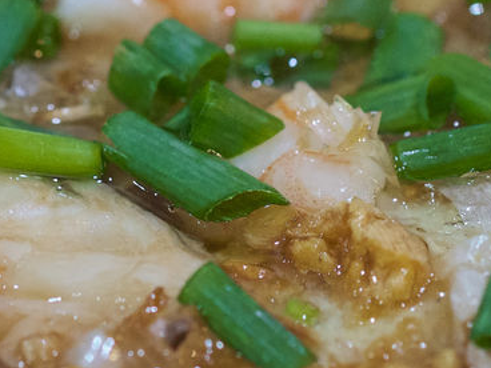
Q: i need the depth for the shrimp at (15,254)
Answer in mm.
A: about 231 mm
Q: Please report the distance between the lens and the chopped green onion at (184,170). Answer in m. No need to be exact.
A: about 0.24 m
